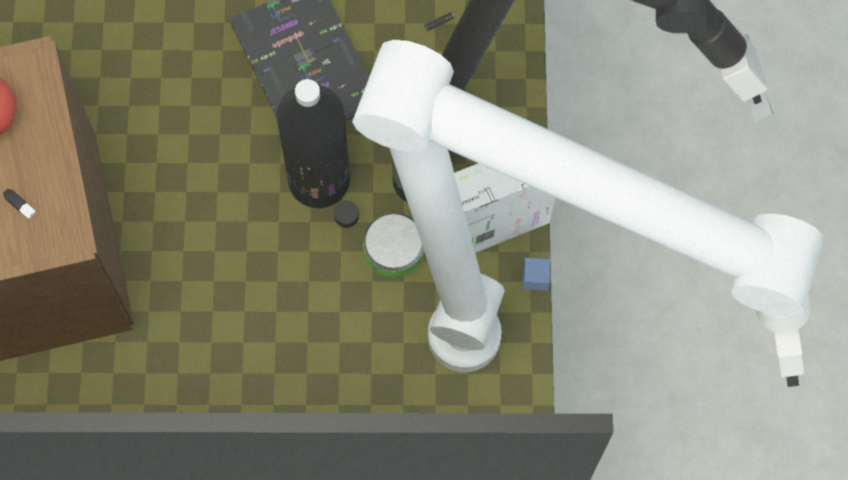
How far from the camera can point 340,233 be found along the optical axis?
98.42 inches

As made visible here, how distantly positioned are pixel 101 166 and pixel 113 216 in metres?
0.075

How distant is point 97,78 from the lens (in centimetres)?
257.3

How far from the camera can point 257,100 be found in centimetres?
256.4

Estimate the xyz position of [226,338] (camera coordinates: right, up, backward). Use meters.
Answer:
(-0.271, -0.135, -2.449)

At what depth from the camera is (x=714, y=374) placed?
3111mm

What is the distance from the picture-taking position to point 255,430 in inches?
71.05

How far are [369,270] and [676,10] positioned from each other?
591 millimetres

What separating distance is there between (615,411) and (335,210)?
2.702 feet

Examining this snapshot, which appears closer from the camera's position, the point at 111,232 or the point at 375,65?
the point at 375,65

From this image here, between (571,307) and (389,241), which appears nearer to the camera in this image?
(389,241)

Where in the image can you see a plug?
(18, 203)

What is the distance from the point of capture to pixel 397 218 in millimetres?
2470

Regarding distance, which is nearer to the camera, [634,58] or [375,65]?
[375,65]

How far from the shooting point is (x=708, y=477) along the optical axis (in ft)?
10.014

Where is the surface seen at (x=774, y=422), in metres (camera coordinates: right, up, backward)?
(0.605, -0.315, -3.084)

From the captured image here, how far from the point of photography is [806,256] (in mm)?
1821

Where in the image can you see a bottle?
(314,144)

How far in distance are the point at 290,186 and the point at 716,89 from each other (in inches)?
43.10
